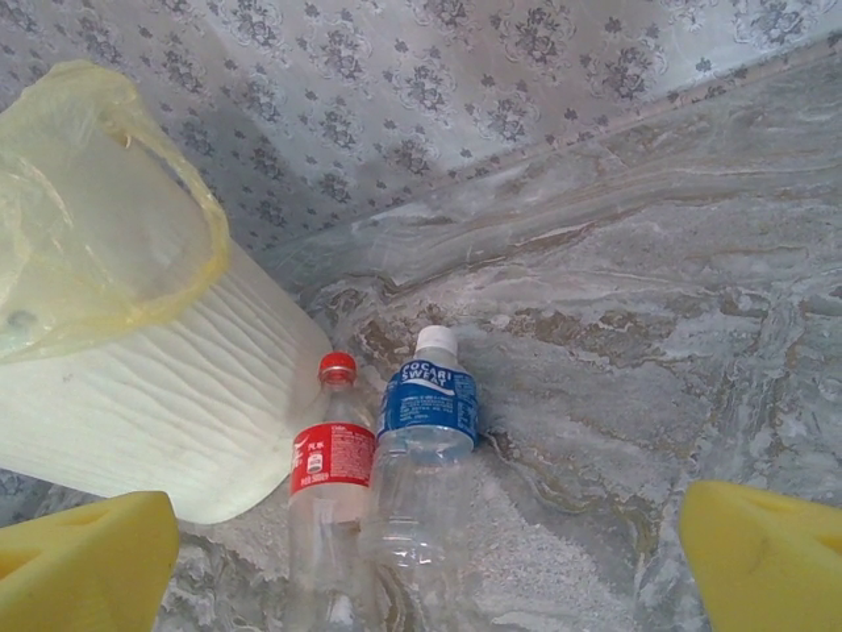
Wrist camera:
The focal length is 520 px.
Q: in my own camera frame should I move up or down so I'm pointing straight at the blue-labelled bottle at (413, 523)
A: Down
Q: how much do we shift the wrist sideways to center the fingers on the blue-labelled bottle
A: Left: 0.2 inches
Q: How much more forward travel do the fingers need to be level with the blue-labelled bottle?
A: 6.1 inches
